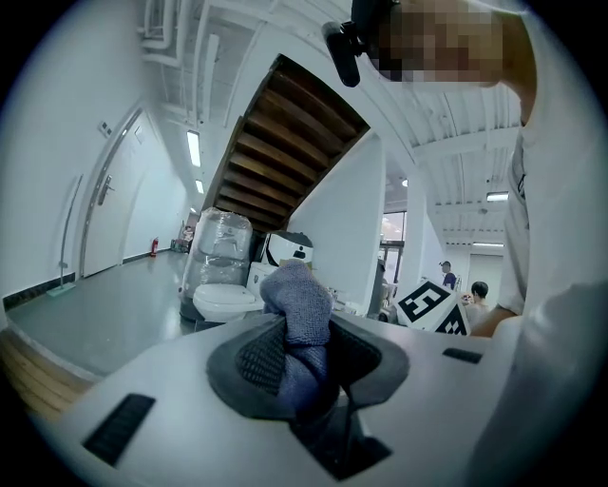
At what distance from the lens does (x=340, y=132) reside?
146.1 centimetres

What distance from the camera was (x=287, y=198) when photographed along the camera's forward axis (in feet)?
7.227

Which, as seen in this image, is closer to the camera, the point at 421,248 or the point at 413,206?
the point at 421,248

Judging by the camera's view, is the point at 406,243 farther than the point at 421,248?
Yes

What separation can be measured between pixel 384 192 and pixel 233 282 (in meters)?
1.752

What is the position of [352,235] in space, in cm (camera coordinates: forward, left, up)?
(145.7, -51.1, 8.7)

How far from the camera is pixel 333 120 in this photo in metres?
1.305

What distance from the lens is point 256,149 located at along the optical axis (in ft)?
4.796

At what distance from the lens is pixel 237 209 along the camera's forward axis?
7.207ft

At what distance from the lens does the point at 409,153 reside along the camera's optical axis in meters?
1.381

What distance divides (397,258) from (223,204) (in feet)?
22.138

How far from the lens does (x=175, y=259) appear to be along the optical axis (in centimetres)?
295.3

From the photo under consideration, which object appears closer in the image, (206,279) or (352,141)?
(206,279)

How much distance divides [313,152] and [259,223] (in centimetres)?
149.5

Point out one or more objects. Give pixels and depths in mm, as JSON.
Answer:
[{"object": "blue-grey cloth", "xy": [295, 310], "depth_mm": 86}]

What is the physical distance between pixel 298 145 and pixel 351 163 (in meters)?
0.726

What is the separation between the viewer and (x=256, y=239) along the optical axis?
1.929 metres

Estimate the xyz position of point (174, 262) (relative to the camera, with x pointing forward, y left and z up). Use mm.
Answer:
(2706, 3074, -435)
